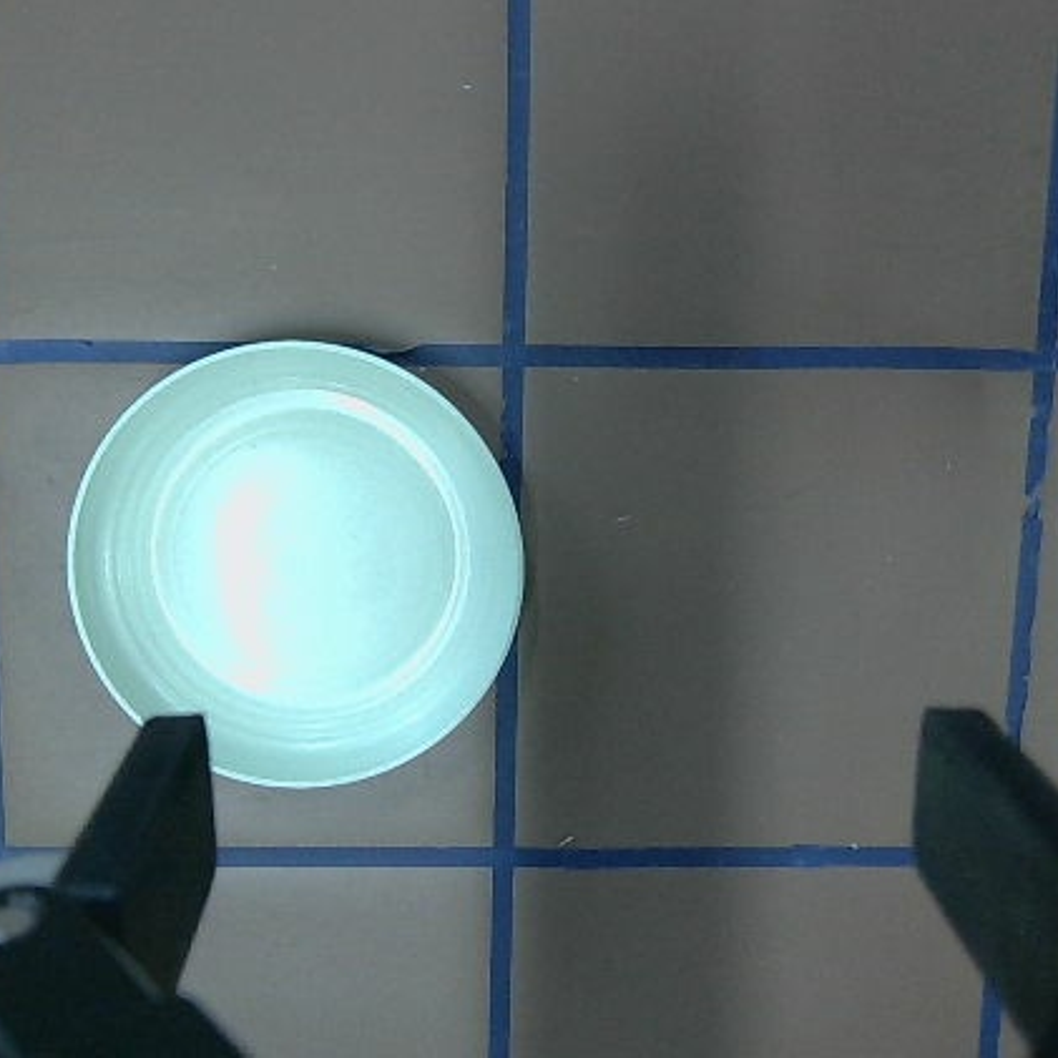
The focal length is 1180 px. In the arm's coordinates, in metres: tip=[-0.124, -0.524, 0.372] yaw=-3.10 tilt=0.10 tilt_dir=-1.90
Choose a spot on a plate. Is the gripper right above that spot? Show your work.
Plate: at (297, 549)
Spot straight below the gripper: (493, 445)
Error right in the picture: about -0.088 m
Error up in the picture: about -0.044 m
Picture right, in the arm's axes = (cos(yaw), sin(yaw)) = (cos(-3.10), sin(-3.10)) = (-0.999, -0.042)
Picture up, in the arm's axes = (-sin(yaw), cos(yaw)) = (0.042, -0.999)
Move = error right * picture right + error up * picture up = -0.088 * (-0.999, -0.042) + (-0.044) * (0.042, -0.999) = (0.086, 0.048) m
Target = tip + move = (-0.124, -0.524) + (0.086, 0.048) = (-0.038, -0.476) m
Length of the move = sqrt(0.086^2 + 0.048^2) = 0.098 m
Lined up (within 0.02 m)? 0.098 >= 0.02, so no
